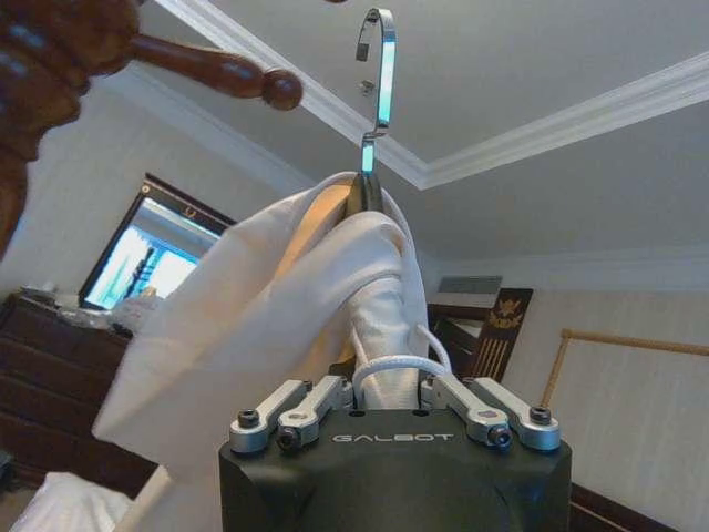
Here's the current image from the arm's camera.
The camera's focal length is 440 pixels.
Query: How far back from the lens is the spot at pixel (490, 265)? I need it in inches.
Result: 137.6 inches
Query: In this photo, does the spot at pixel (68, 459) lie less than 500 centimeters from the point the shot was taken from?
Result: Yes
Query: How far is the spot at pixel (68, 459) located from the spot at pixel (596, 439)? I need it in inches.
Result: 110.1 inches
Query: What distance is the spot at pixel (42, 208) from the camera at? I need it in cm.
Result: 272.9 centimeters
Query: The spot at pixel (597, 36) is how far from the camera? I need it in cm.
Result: 150.9 centimeters
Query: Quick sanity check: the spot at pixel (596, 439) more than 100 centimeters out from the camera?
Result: Yes
